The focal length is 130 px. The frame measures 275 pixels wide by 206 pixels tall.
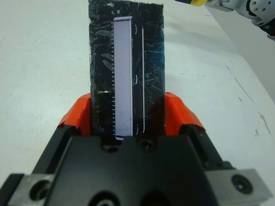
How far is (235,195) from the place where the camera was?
0.141ft

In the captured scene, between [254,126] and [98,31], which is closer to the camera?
[98,31]

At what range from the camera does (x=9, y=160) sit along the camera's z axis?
0.095 meters

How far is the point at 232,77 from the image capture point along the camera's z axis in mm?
202

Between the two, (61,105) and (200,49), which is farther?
(200,49)

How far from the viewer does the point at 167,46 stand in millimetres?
229

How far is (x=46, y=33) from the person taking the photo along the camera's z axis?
19.3 cm

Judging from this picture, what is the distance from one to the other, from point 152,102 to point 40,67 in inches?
5.46

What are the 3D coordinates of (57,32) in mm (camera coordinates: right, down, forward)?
(-112, -118, 199)

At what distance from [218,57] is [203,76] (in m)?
0.079

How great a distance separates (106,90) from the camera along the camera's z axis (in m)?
0.103

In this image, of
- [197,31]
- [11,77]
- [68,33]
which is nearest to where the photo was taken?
[11,77]

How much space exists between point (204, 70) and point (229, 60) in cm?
7.6

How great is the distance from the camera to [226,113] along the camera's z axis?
15.5 cm

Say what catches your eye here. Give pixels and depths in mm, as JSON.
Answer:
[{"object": "lid", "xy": [127, 73], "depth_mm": 103}]

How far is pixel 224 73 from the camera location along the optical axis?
8.06 inches

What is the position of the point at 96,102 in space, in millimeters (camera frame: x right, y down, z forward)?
(-27, -4, 103)

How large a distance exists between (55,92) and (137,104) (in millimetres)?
91
